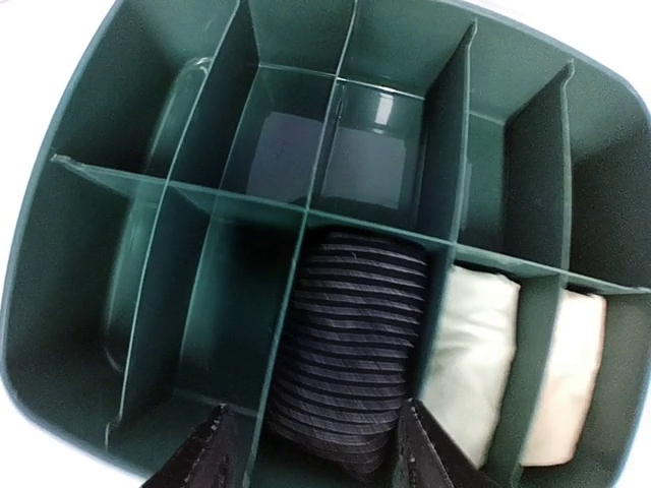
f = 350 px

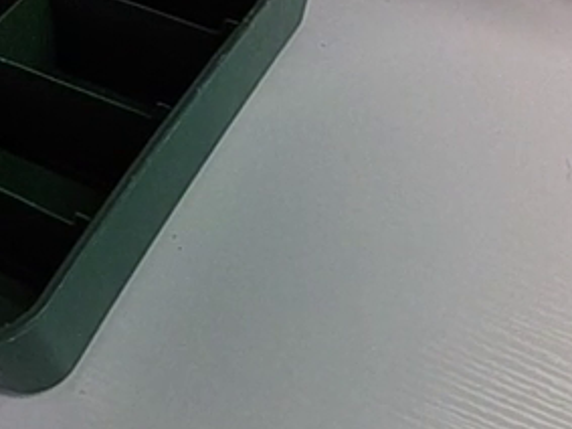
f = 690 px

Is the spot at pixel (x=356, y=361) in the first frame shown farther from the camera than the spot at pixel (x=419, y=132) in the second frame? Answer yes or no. no
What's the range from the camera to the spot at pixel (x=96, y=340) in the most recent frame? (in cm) 29.6 centimetres
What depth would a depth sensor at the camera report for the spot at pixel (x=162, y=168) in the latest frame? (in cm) 27.9 centimetres
